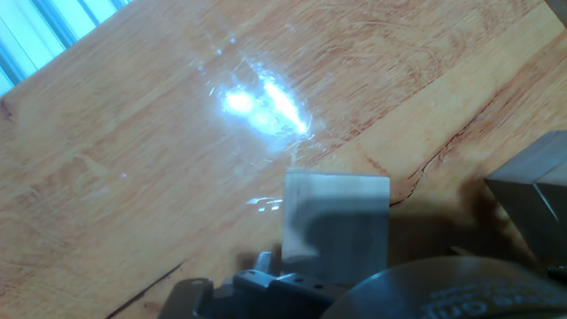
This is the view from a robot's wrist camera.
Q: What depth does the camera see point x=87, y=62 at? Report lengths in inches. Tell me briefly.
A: From the lens, point x=87, y=62 is about 10.9 inches away.
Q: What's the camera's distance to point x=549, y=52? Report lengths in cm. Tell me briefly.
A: Looking through the camera, point x=549, y=52 is about 28.0 centimeters away.
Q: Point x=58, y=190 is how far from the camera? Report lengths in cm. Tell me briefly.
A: Point x=58, y=190 has a depth from the camera of 27.9 centimeters.
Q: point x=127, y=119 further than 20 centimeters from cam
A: Yes
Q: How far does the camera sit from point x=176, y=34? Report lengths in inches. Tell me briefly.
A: Relative to the camera, point x=176, y=34 sits at a depth of 10.9 inches.
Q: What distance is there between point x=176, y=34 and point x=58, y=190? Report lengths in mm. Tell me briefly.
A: The straight-line distance between point x=176, y=34 and point x=58, y=190 is 136 millimeters.
